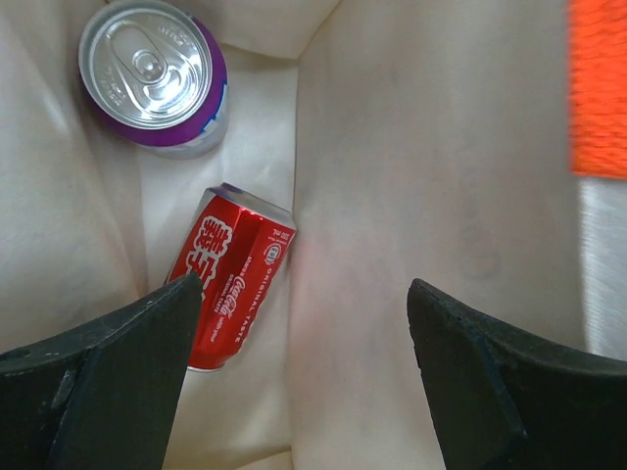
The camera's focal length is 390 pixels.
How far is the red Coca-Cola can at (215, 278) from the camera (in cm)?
24.6
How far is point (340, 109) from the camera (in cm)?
22.2
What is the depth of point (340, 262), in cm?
23.0
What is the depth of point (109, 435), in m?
0.08
